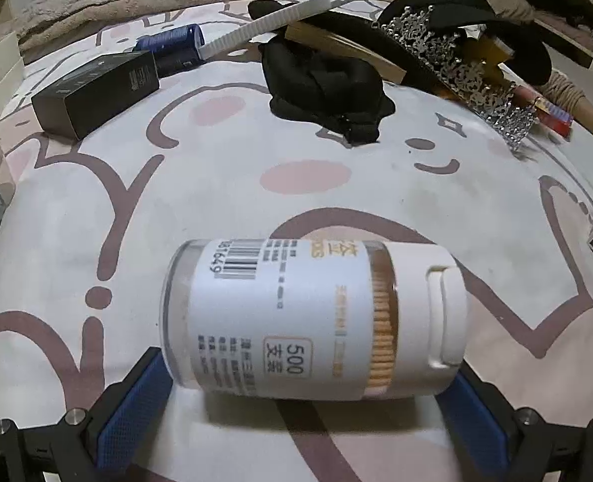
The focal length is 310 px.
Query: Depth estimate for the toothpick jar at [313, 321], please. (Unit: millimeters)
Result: 71 mm
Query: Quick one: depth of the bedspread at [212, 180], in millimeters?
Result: 164 mm
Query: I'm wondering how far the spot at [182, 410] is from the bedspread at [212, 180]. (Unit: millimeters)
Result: 118 mm
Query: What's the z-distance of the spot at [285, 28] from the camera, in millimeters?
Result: 265 mm
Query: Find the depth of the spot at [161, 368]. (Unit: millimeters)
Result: 92 mm
